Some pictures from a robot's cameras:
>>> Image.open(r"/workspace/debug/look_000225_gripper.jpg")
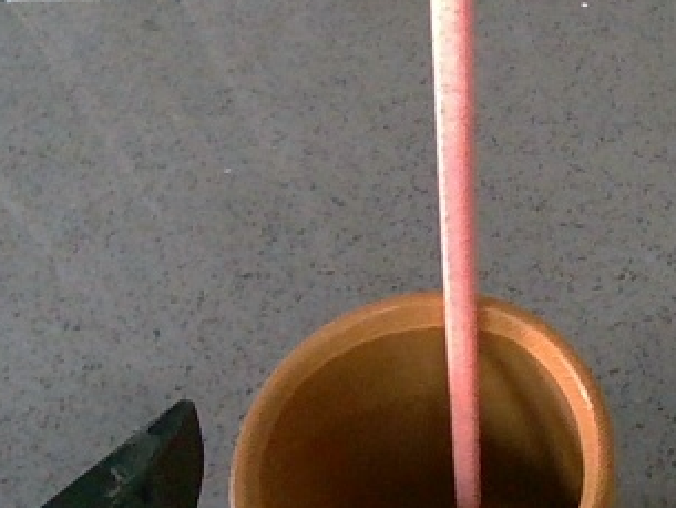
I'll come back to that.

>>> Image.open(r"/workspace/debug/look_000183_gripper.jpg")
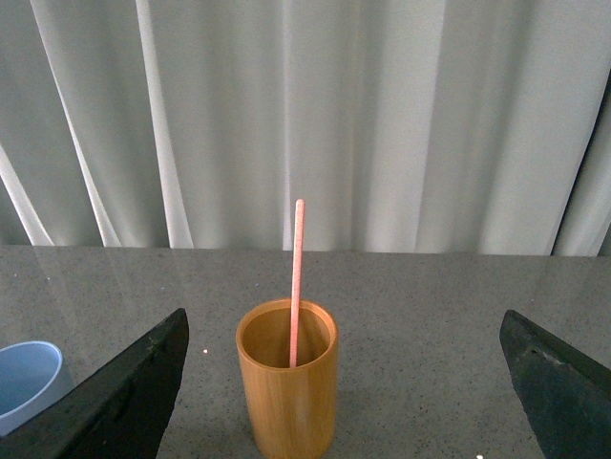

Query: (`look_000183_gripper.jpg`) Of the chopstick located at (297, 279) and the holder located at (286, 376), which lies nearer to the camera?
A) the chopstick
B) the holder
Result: B) the holder
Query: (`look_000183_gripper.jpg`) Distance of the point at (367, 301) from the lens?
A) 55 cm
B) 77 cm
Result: A) 55 cm
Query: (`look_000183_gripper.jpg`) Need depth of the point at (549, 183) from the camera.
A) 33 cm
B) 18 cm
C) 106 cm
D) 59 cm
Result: D) 59 cm
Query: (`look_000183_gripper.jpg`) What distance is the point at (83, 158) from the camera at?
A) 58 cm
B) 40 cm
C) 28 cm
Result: A) 58 cm
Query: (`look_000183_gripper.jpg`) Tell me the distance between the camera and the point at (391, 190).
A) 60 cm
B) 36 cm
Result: A) 60 cm
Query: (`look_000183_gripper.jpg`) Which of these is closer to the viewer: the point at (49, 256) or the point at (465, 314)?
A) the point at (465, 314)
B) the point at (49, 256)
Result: A) the point at (465, 314)
